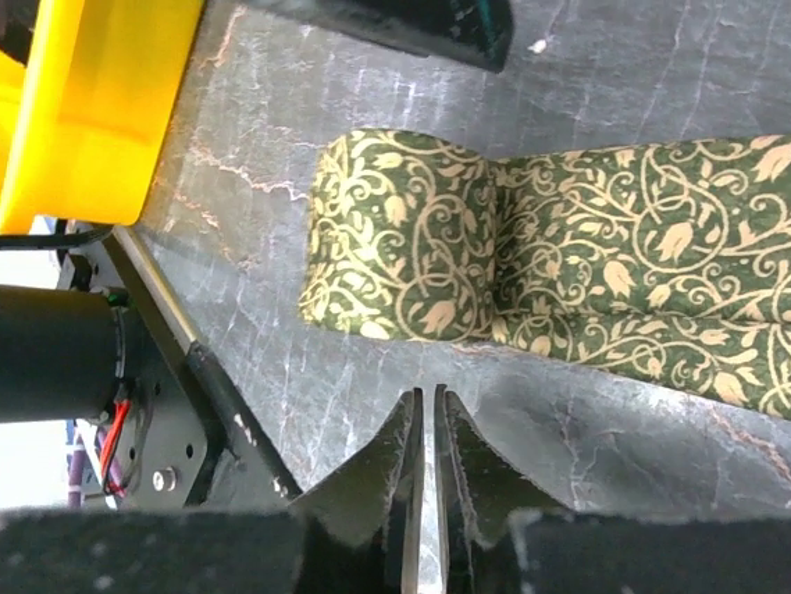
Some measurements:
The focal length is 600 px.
required lateral move for the yellow tray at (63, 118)	left
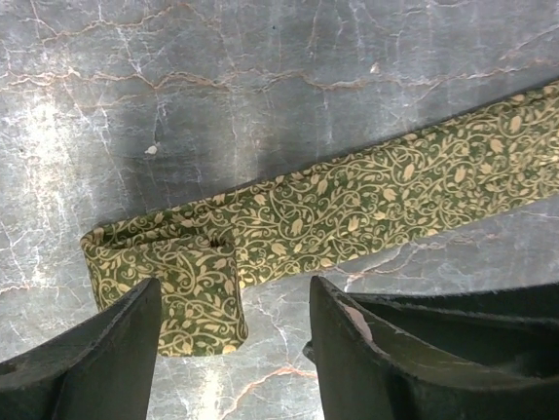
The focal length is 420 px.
required lateral move for the olive-gold vine-print fabric necktie	right
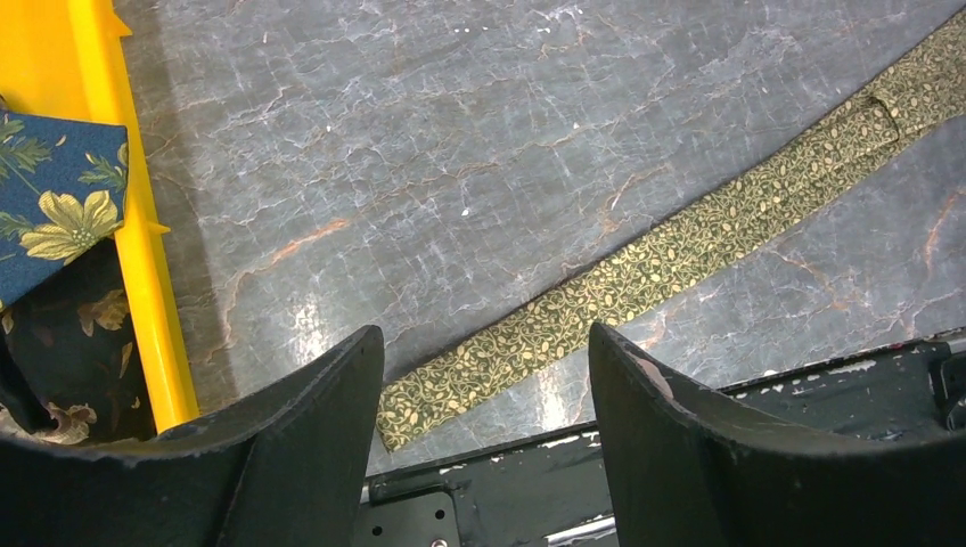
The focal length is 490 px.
required lateral move for the yellow bin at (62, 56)	left
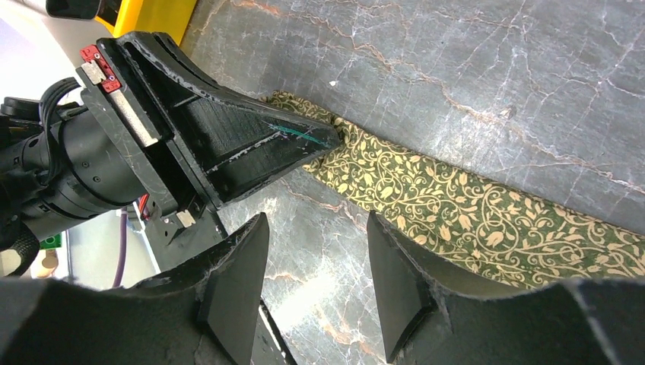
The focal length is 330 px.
required lateral move for the yellow bin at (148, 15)	left
